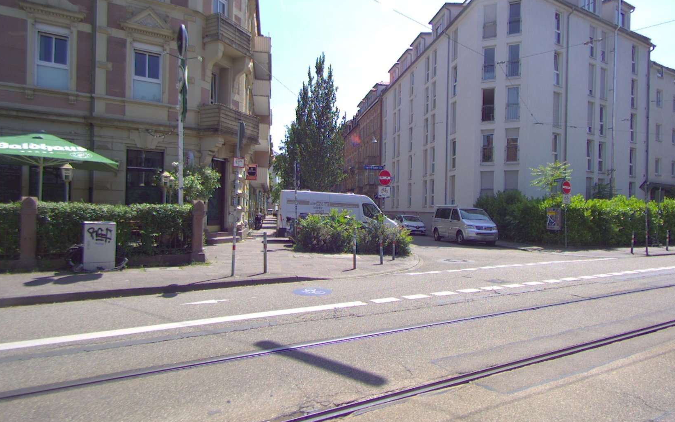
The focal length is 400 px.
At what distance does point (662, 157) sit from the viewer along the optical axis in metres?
36.6

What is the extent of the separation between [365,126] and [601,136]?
33305 millimetres

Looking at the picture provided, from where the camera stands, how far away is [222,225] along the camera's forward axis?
17637 millimetres

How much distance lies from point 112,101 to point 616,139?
35.1m

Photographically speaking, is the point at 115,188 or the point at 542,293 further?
the point at 115,188

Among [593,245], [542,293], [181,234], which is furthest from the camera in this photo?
[593,245]

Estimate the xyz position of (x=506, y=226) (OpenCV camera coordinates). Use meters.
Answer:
(9.66, 0.85, 23.28)

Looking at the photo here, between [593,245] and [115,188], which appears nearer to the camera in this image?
[115,188]

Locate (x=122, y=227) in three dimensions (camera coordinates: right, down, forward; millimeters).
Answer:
(-5129, 368, 9573)

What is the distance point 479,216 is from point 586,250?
209 inches

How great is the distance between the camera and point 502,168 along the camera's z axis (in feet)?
88.2

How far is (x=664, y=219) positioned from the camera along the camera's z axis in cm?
2347

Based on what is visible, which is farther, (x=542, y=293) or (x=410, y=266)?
(x=410, y=266)

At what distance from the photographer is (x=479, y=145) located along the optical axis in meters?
27.6

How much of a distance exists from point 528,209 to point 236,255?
54.9 feet

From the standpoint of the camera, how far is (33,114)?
13181 millimetres

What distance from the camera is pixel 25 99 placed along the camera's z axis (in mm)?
13041

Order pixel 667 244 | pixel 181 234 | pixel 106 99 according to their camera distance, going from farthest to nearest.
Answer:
pixel 667 244, pixel 106 99, pixel 181 234

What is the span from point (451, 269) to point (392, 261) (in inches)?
79.5

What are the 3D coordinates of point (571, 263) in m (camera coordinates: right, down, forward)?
(6.85, 1.48, 11.94)

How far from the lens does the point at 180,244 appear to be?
1015 cm

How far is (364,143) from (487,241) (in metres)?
39.3

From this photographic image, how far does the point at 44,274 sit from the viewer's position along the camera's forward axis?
24.3 feet
